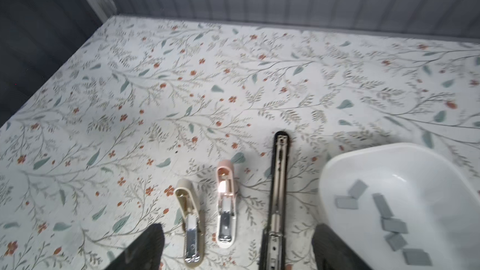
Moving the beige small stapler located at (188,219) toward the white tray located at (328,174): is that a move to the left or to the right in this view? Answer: right
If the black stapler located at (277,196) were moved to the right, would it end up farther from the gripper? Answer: yep
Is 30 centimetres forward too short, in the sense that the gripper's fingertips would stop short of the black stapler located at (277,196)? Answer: nope
